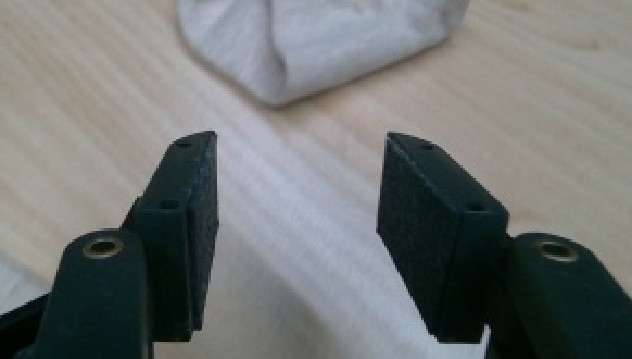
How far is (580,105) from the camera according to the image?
0.639 ft

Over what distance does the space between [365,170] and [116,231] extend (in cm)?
10.5

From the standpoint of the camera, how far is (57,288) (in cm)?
5.9

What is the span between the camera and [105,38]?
0.571 feet

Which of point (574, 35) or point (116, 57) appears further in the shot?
point (574, 35)

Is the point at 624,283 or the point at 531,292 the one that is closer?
the point at 531,292

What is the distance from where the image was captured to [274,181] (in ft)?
0.51

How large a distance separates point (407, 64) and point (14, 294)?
15.8 cm

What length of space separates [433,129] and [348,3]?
5.7 cm

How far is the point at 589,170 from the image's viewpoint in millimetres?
179

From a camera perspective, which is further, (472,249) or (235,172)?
(235,172)

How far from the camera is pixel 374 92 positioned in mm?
181

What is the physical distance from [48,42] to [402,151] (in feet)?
0.48

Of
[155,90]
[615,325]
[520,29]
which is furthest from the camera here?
[520,29]

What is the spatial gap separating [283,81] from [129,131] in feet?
0.18

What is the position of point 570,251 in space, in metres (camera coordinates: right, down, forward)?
(0.037, 0.010, 0.074)

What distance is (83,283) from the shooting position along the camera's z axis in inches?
2.36

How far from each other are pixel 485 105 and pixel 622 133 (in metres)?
0.05

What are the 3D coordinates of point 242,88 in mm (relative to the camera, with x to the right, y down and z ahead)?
(-28, -34, 172)

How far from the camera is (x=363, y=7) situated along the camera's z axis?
0.18 m

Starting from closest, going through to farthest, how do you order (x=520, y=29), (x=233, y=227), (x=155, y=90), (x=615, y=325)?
(x=615, y=325)
(x=233, y=227)
(x=155, y=90)
(x=520, y=29)

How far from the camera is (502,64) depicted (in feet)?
0.66

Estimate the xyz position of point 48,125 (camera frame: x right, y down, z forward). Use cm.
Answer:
(-9.2, -1.9, 15.2)
